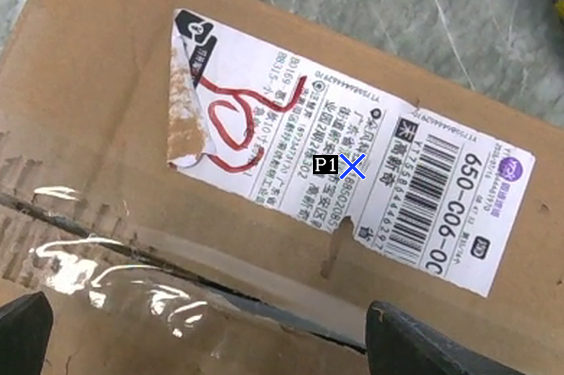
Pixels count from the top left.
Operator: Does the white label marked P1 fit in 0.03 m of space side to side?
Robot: no
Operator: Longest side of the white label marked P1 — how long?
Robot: 0.110 m
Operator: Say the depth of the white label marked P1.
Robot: 0.181 m
